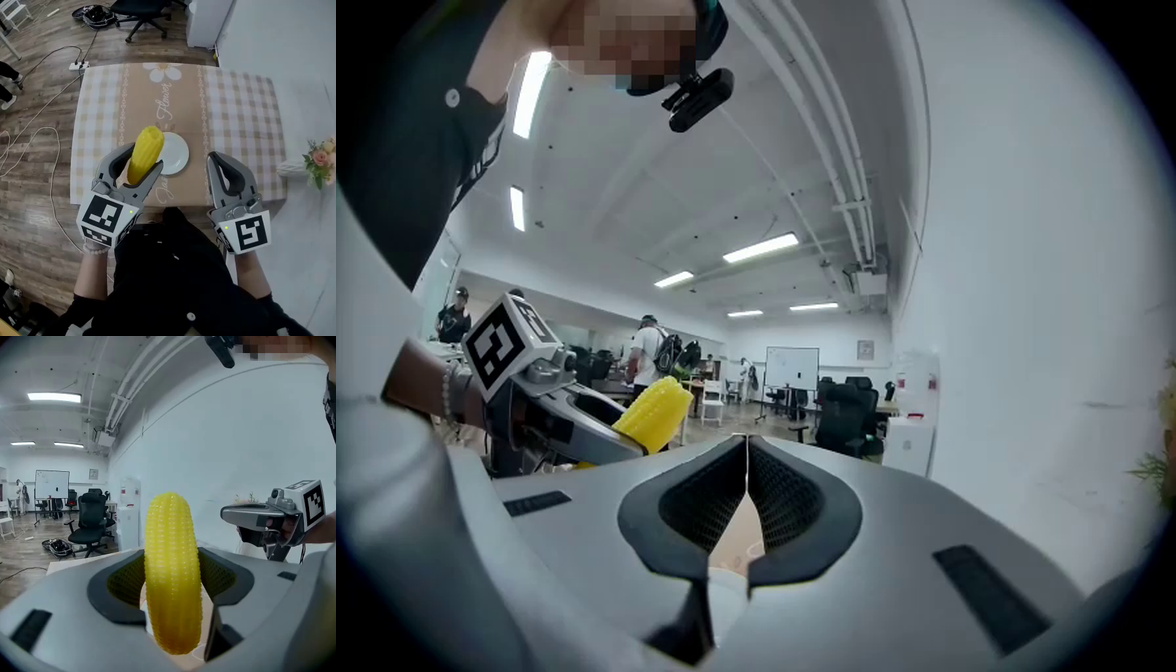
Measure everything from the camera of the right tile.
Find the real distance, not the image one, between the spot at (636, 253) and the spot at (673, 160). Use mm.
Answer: 2885 mm or so.
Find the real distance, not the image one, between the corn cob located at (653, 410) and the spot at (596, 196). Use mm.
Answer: 4305 mm or so.
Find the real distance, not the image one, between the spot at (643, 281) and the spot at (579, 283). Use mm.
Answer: 1757 mm or so.
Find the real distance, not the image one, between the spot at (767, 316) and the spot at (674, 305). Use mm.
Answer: 2712 mm or so.
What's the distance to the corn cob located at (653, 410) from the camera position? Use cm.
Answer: Close to 15.8 cm.
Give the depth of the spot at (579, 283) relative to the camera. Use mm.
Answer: Roughly 3931 mm from the viewpoint.
